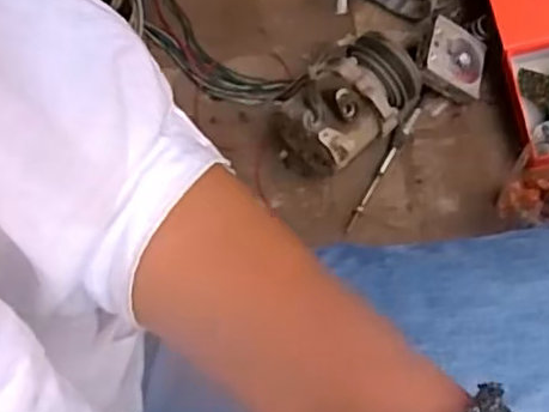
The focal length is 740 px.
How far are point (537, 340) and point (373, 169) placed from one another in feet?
1.860

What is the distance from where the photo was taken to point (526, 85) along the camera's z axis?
35.20 inches

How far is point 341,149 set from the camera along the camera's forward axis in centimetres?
83.7

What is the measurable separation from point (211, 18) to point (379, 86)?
297 mm

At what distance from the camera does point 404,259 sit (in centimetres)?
44.4

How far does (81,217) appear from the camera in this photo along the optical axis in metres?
0.305

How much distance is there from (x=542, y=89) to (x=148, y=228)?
0.692 m

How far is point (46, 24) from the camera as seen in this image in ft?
0.955

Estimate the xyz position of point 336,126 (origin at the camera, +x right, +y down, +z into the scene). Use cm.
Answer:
(7.3, -9.2, 84.0)

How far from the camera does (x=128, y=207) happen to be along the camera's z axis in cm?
32.6

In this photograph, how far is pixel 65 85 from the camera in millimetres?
286

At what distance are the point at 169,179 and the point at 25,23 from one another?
0.285 feet

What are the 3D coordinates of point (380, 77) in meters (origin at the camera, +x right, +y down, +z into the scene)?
(0.130, -0.156, 0.877)

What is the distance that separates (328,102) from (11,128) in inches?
23.50

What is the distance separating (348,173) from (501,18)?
11.05 inches

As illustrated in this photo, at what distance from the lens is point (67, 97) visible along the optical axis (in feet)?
0.940

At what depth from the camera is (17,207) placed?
0.284 meters

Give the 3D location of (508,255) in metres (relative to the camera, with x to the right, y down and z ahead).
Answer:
(0.135, 0.028, 0.417)
